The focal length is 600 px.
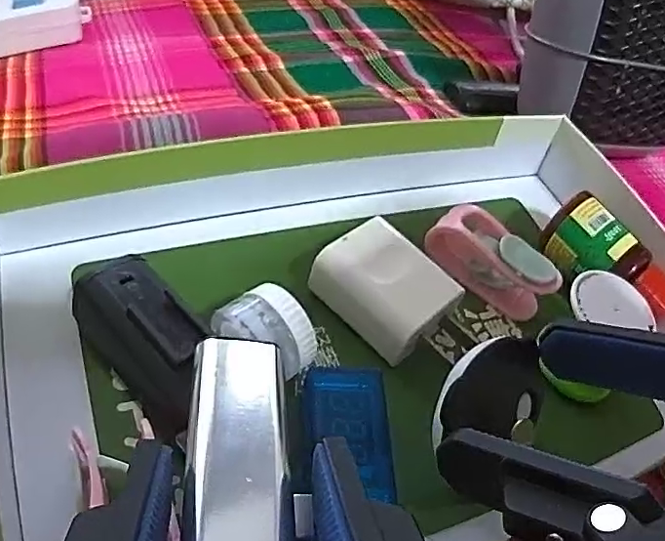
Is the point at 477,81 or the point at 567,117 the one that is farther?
the point at 477,81

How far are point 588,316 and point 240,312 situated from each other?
0.105 metres

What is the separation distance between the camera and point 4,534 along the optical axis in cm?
11.2

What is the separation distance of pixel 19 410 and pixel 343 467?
0.332 feet

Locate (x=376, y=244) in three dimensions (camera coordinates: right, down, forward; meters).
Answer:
(0.014, -0.008, 0.192)

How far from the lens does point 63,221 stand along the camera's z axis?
187 mm

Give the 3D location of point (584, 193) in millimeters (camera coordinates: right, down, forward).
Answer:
(98, -30, 216)

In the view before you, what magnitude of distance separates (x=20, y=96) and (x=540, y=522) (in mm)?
281

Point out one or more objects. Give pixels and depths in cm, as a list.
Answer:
- shallow green-and-white box [5,342]: 16.4 cm
- silver metal bar [238,477]: 11.4 cm

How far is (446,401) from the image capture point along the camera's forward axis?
14.7 centimetres

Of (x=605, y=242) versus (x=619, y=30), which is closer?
(x=605, y=242)

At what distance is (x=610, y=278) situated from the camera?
0.615ft

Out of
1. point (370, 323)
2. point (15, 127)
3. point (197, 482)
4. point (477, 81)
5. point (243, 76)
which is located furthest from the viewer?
point (477, 81)

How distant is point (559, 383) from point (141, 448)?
13.8 cm

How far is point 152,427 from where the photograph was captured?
15.2cm

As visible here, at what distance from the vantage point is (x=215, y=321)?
16.0cm

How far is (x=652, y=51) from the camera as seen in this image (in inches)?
9.72

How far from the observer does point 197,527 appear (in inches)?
4.07
